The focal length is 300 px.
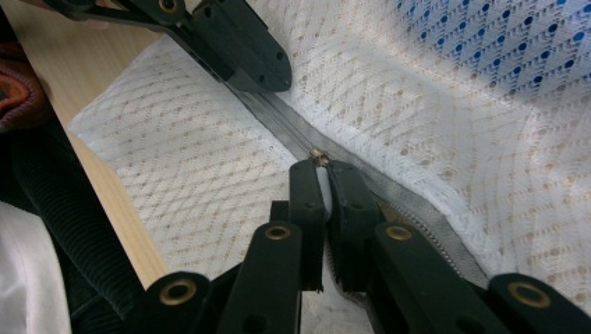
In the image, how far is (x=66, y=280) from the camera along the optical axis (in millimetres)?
178

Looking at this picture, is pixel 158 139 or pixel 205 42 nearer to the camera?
pixel 205 42

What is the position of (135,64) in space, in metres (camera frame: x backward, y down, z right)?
(-0.152, -0.052, -0.080)

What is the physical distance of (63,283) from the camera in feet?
0.563

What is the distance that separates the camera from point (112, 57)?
16.7cm

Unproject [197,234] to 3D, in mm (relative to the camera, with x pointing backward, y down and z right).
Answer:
(-129, 29, -42)

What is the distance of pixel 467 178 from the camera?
0.334 feet

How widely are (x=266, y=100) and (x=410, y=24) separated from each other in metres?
0.063

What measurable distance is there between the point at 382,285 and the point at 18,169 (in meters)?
0.220

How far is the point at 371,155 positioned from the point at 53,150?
20.7 cm

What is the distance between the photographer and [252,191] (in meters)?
0.125

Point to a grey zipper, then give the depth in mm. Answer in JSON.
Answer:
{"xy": [279, 114], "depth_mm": 127}

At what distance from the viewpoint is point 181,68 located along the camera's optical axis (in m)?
0.144

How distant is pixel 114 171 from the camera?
0.145m

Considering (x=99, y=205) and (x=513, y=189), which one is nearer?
(x=513, y=189)

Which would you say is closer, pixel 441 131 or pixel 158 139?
pixel 441 131

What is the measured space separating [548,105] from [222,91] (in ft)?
0.400

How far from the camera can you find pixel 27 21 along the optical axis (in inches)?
7.77
